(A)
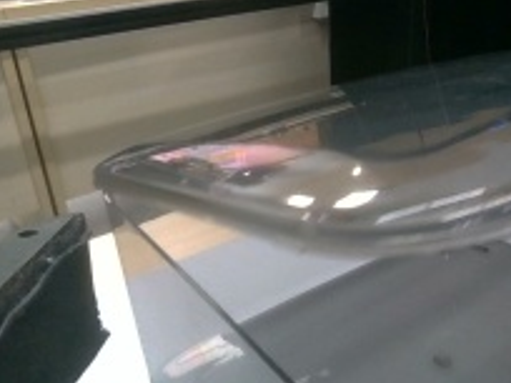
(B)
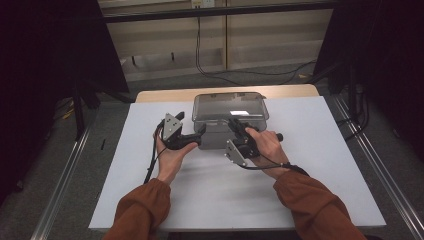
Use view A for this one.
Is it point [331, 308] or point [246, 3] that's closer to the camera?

point [331, 308]

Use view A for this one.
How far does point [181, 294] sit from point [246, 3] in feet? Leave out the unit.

3.5

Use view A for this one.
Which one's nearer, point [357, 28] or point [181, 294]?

point [181, 294]

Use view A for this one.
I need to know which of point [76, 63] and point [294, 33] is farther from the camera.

point [294, 33]

